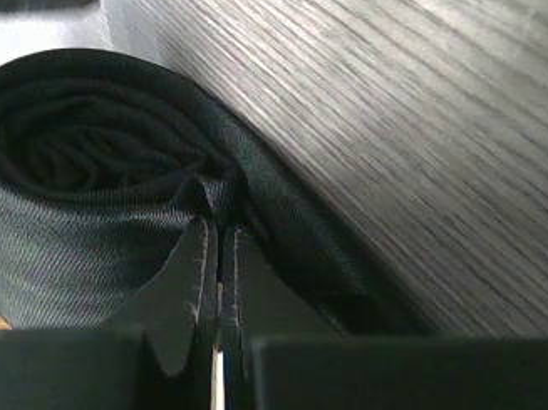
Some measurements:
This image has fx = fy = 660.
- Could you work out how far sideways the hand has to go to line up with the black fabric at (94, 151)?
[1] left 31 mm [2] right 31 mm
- 1
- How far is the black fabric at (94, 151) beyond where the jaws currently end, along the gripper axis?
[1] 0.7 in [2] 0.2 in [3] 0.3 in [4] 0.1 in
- 1
